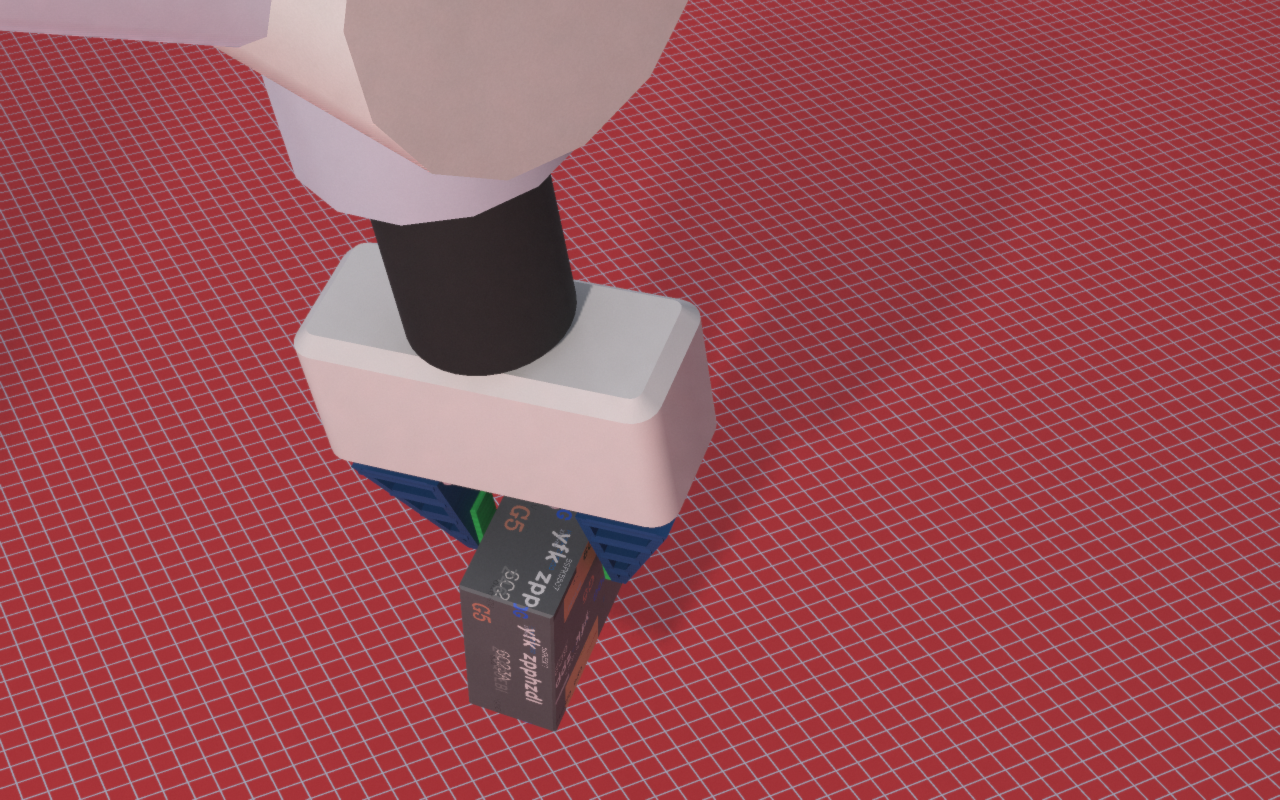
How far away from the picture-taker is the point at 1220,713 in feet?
2.56

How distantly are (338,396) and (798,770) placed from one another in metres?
0.24

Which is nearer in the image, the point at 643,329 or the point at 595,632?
the point at 643,329

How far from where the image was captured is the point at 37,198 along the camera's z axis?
3.537ft

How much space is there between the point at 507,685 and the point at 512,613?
4.4cm

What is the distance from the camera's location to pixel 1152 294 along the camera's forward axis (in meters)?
1.01

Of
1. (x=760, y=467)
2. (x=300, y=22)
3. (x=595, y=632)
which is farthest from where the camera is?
(x=760, y=467)

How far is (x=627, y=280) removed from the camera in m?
1.02

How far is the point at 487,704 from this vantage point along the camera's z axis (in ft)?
2.24

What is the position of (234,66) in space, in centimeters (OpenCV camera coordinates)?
(-22.5, -18.5, 119.5)

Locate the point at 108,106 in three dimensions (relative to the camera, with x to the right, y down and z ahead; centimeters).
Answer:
(-28.5, -15.8, 115.7)

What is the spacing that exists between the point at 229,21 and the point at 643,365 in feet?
0.56

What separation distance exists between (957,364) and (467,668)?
0.36 m

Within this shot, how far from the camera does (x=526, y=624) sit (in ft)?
2.09

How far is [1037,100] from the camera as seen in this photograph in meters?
1.17

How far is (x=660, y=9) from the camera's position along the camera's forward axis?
48.6 centimetres

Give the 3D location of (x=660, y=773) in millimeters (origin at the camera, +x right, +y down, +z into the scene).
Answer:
(7, 131, 757)

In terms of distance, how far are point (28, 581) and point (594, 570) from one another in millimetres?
284

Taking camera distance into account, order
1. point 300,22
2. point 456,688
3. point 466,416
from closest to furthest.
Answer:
point 300,22, point 466,416, point 456,688

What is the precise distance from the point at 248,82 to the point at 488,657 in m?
0.60

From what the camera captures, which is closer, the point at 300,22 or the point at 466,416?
the point at 300,22

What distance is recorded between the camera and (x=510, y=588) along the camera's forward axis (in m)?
0.63
